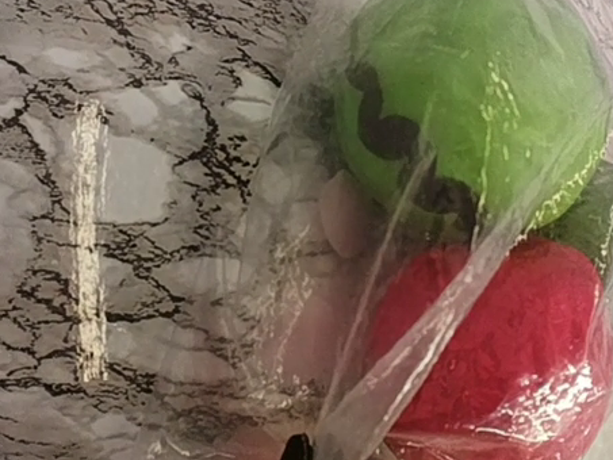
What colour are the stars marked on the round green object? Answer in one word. Starless
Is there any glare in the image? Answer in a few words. Yes, bright reflections on the plastic.
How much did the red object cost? I can't tell its price from the photo.
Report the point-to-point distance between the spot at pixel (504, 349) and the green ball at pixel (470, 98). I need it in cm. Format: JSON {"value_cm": 5.3}
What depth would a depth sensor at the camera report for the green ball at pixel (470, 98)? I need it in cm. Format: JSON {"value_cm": 8.7}
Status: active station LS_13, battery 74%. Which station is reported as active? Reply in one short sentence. The active station is LS_13.
